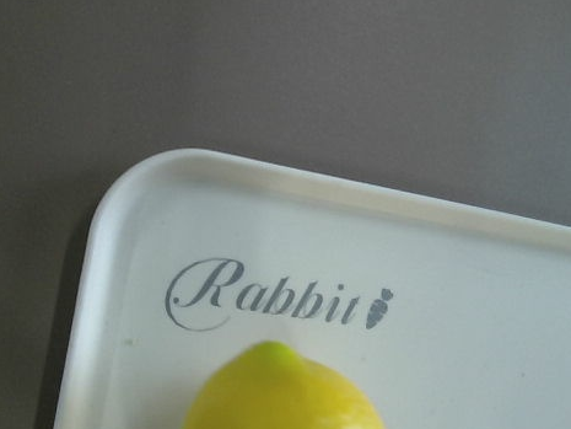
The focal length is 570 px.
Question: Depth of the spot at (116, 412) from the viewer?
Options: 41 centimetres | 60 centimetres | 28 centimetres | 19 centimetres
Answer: 19 centimetres

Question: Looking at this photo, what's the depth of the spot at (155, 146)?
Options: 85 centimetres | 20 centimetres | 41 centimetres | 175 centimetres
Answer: 20 centimetres

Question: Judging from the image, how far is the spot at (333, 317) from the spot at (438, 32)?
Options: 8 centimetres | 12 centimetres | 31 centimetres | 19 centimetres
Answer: 12 centimetres

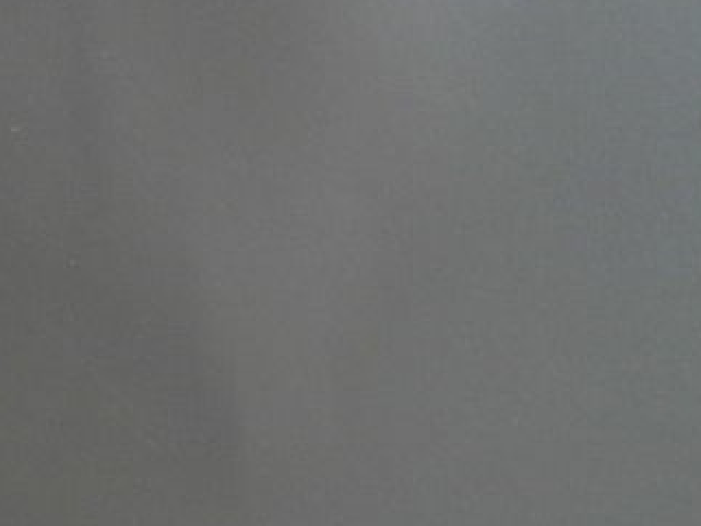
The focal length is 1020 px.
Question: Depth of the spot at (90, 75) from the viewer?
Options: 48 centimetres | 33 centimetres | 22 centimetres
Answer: 22 centimetres

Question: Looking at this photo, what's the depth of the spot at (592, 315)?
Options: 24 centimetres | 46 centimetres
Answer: 24 centimetres

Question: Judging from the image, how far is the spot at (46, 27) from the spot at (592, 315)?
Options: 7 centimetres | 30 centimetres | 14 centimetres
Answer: 14 centimetres

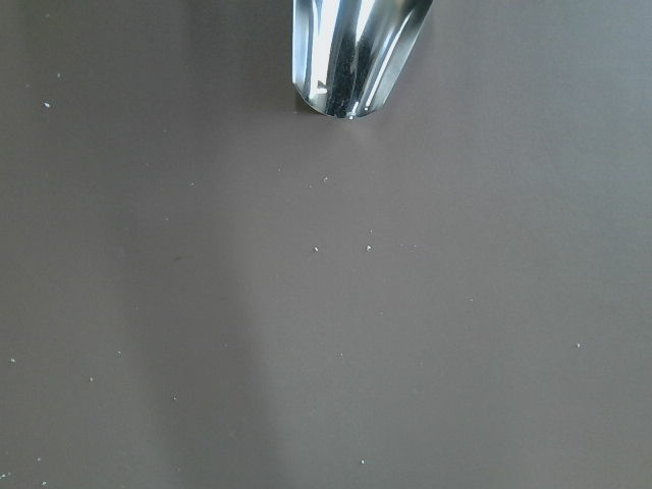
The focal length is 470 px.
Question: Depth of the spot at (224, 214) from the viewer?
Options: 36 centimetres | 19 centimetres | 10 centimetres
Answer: 36 centimetres

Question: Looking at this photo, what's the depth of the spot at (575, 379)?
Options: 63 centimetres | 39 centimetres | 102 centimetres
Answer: 39 centimetres

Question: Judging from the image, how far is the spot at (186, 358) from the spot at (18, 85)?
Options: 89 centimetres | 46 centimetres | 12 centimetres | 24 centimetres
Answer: 24 centimetres

